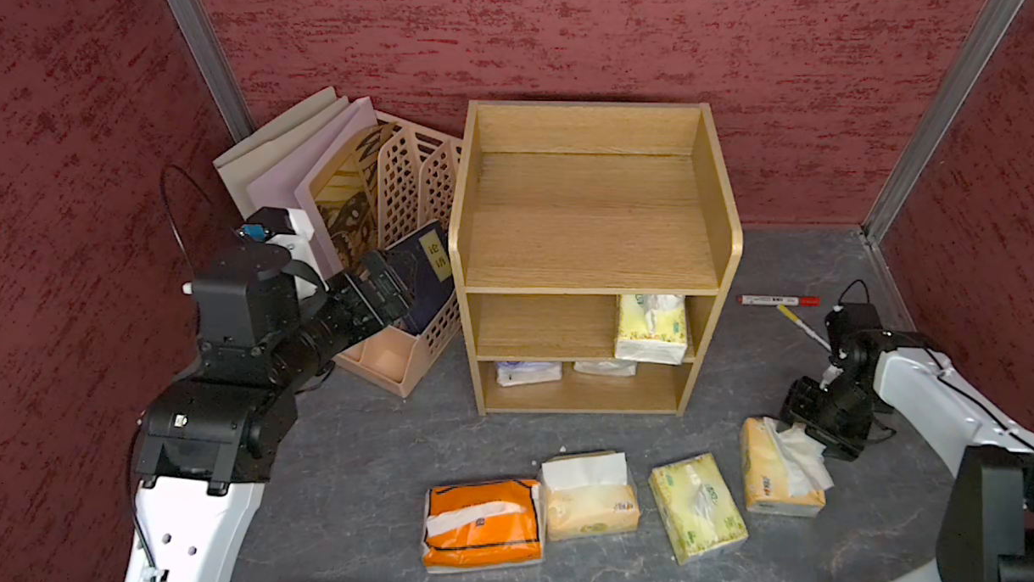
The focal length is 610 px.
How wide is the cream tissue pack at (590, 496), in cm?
12.8
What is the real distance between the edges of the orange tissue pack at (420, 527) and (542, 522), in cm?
15.6
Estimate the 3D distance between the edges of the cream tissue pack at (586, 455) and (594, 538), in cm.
11.0
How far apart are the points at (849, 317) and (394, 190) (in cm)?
71.7
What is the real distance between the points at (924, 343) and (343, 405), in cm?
81.3
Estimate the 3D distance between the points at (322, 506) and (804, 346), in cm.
81.6
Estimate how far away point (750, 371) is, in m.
1.036
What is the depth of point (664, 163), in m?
0.870
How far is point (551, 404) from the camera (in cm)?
96.3
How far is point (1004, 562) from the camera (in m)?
0.455
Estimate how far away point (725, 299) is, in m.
0.735
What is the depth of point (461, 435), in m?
0.951
